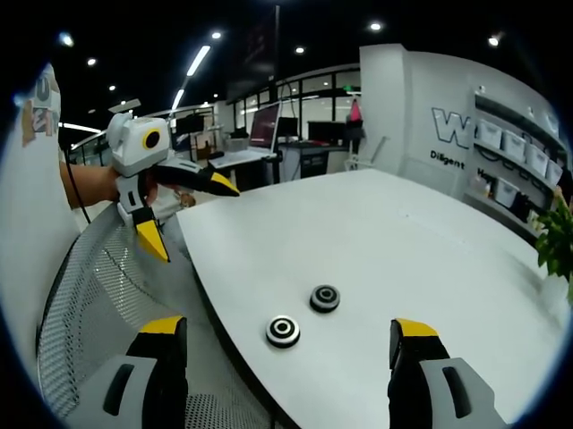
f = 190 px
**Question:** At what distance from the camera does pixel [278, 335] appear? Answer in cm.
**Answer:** 19.8 cm

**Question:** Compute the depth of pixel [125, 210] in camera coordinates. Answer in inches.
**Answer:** 6.1 in

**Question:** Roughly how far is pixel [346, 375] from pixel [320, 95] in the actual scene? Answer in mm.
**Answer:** 3816 mm

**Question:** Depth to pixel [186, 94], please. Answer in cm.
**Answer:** 290.5 cm

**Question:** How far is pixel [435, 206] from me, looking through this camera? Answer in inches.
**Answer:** 24.4 in

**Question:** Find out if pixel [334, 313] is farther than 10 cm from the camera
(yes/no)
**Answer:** Yes

